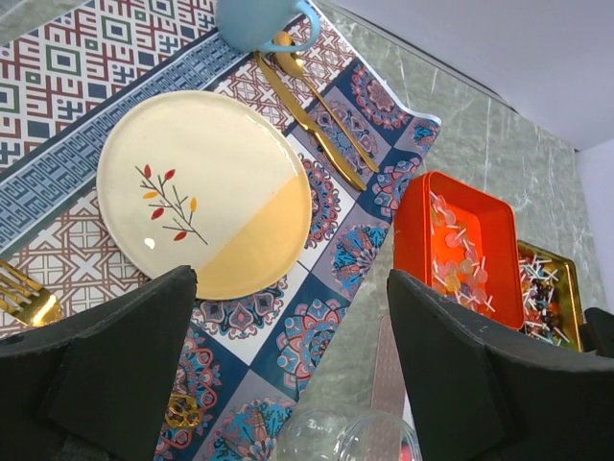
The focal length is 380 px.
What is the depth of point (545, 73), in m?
0.690
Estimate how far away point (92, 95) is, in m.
0.332
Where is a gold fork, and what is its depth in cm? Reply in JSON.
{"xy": [26, 300], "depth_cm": 27.1}
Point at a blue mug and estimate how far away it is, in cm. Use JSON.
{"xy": [247, 23], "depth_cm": 38.7}
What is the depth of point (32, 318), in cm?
27.0
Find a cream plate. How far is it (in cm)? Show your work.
Location: (203, 186)
Endpoints: (103, 150), (306, 237)
Apparent size = √((306 − 103)² + (237 − 150)²) = 221 px
Real size ≈ 20.5 cm
Depth = focal length × real size ÷ apparent size = 380 × 20.5 ÷ 221 = 35.2 cm
